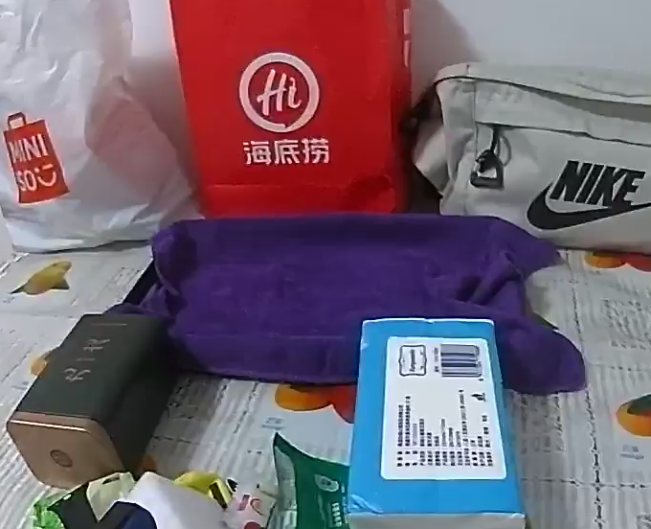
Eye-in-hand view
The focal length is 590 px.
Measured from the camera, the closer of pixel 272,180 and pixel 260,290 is pixel 260,290.
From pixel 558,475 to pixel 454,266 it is 25.2 cm.
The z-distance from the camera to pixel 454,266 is 54.5 cm.
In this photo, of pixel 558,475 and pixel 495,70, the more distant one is pixel 495,70.
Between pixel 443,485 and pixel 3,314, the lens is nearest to pixel 443,485.
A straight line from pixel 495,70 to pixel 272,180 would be 26.1 cm long.
